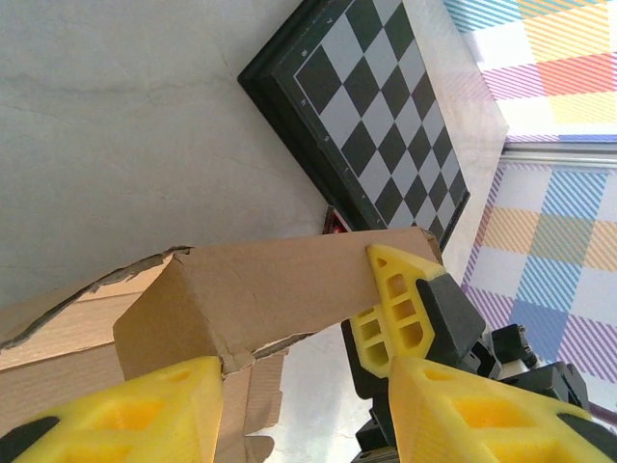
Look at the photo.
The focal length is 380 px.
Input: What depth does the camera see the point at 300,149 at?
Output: 34.4 cm.
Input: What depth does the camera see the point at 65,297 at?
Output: 23.8 cm.
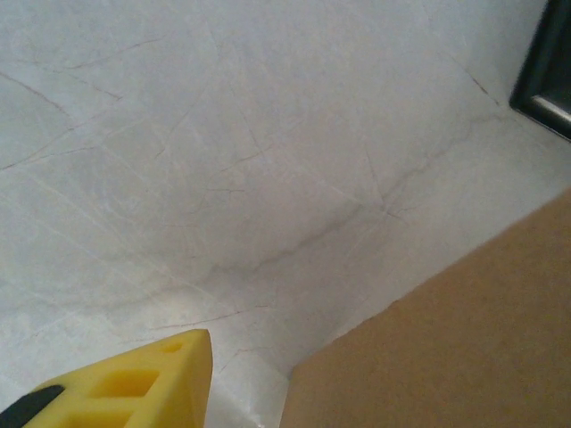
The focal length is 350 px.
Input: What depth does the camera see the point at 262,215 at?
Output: 12.9 cm.
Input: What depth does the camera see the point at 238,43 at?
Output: 12.5 cm.
